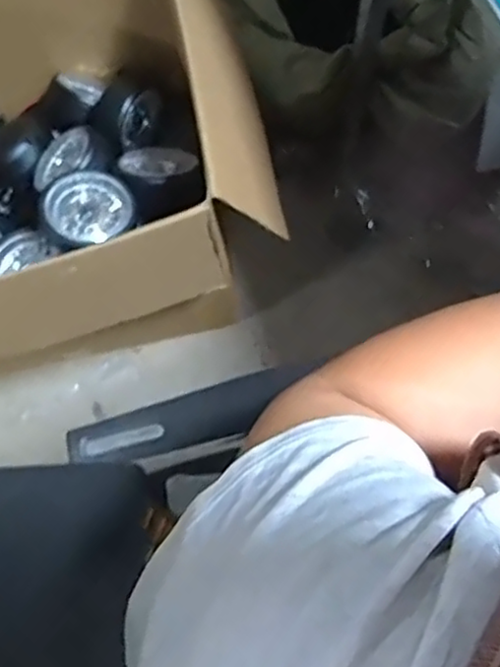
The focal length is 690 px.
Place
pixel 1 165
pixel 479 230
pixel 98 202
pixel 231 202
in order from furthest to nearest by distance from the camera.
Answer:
pixel 479 230
pixel 1 165
pixel 98 202
pixel 231 202

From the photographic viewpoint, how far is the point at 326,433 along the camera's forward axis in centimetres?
34.1

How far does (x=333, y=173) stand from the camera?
1.26m

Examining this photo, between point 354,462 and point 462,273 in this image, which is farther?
point 462,273

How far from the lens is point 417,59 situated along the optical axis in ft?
3.36

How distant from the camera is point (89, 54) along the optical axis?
111.6 cm

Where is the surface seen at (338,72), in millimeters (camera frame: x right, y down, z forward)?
(141, -418, 1054)

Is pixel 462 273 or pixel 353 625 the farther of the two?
pixel 462 273

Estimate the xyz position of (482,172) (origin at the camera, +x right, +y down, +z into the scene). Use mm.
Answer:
(422, -294, 1220)

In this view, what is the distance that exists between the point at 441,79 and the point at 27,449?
926 mm

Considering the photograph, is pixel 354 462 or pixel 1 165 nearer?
pixel 354 462

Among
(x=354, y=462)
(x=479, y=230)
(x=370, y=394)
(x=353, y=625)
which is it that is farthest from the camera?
(x=479, y=230)

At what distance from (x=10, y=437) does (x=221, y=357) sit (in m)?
0.39

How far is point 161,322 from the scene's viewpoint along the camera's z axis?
4.034ft

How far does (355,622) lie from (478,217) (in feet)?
3.77

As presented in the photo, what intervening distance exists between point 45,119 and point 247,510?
3.279 feet

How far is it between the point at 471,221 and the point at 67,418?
0.81m

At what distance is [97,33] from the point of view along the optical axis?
3.534 ft

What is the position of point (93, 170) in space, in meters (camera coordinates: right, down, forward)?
(-0.219, -0.230, 0.944)

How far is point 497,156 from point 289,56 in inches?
16.14

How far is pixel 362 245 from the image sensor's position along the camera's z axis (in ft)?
4.34

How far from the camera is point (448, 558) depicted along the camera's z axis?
0.743ft

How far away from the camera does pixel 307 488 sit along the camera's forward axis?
299 millimetres
